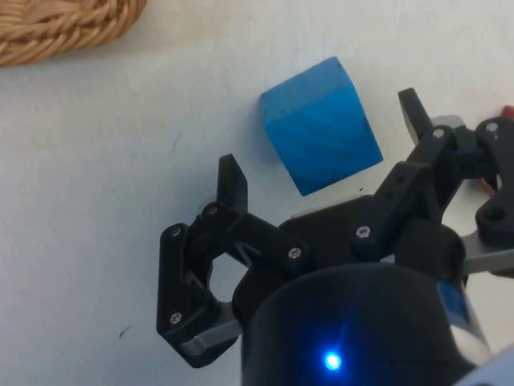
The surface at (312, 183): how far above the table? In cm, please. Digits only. 5.1
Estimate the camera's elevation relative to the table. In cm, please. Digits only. 27.8
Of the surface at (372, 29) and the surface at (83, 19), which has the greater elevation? surface at (83, 19)
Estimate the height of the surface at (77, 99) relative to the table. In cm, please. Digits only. 0.0
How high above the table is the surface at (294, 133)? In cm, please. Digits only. 5.0
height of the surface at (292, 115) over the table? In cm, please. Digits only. 5.0
